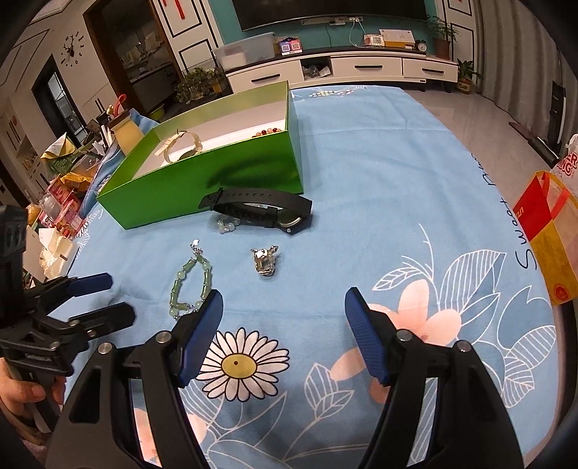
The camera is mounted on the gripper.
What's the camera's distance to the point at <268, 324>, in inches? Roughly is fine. 6 inches.
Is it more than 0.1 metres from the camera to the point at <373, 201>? Yep.
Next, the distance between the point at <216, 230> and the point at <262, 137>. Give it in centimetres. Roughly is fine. 11 centimetres.
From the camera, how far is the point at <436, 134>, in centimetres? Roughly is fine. 25 centimetres.
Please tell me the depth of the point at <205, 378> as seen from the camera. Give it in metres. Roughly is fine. 0.13 metres.
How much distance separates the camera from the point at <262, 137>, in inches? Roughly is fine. 7 inches.
